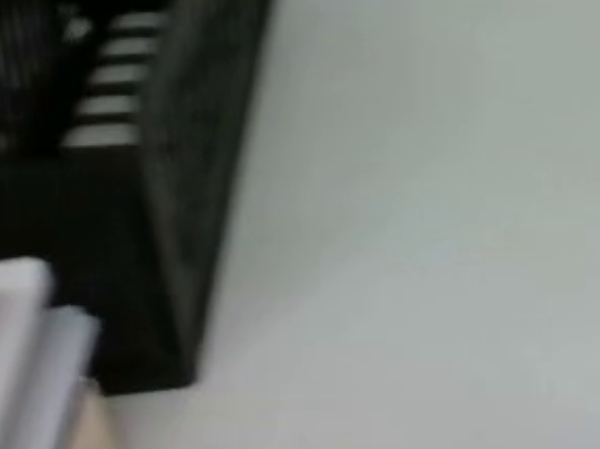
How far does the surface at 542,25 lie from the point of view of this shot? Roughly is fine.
56 centimeters

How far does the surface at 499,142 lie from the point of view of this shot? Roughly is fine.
49 centimeters

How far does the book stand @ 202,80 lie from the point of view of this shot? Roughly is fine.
44 centimeters

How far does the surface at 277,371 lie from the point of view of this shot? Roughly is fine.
41 centimeters

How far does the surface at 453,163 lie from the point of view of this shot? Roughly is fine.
49 centimeters

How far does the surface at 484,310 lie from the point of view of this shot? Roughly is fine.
42 centimeters

